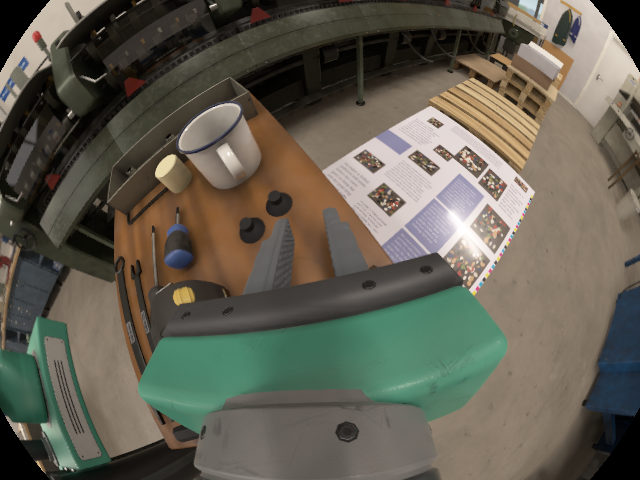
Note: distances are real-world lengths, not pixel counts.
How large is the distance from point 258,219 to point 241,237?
0.089 feet

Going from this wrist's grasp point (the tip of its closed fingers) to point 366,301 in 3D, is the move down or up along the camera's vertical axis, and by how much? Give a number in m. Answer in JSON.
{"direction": "down", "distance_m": 0.030}

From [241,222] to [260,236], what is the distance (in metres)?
0.025

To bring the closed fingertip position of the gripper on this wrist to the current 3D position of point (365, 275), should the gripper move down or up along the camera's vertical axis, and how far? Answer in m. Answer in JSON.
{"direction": "down", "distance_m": 0.024}

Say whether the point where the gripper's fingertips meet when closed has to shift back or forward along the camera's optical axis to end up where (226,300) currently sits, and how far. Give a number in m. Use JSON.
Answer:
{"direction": "back", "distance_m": 0.108}

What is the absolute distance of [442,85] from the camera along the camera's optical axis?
1601 mm

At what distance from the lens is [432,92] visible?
61.11 inches

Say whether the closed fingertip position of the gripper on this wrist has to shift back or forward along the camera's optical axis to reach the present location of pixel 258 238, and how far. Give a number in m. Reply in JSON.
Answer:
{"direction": "forward", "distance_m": 0.039}

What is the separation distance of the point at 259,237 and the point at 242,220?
1.01 inches

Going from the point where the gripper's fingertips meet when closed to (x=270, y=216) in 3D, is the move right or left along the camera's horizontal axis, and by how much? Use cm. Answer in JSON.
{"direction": "left", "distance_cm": 4.4}

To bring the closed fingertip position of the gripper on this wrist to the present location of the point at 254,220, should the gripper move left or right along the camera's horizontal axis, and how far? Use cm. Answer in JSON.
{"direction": "left", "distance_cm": 6.1}

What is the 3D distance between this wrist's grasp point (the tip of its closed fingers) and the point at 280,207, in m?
0.059

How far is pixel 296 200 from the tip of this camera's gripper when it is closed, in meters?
0.063

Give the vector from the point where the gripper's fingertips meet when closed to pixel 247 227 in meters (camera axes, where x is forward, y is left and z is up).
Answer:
(0.027, 0.063, 0.001)

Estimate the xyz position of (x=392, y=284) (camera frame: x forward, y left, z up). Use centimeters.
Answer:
(6.6, -2.3, -1.4)

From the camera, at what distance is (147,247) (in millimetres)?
246

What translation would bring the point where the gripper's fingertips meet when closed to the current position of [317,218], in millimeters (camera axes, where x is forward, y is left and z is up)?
(41, -7, 11)

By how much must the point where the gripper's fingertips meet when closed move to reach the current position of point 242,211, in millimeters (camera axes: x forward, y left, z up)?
(57, 81, 21)

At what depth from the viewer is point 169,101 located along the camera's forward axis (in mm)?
660

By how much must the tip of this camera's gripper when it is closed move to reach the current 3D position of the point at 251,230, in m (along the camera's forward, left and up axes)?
(0.034, 0.061, -0.002)
